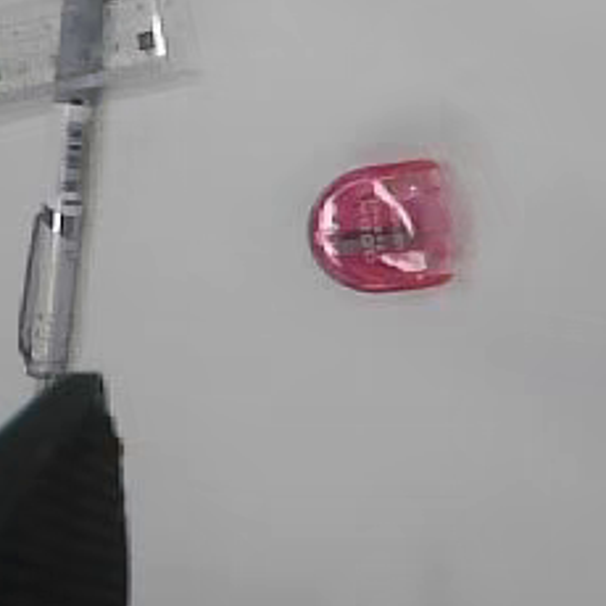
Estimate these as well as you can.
Operator: With the gripper opened to 2 cm, will the pink sharpener at column 383, row 225 fit between the fingers? (Y/N)
Robot: N
Operator: What's the distance to the pink sharpener at column 383, row 225 from the camera position? Round it.
Robot: roughly 37 cm
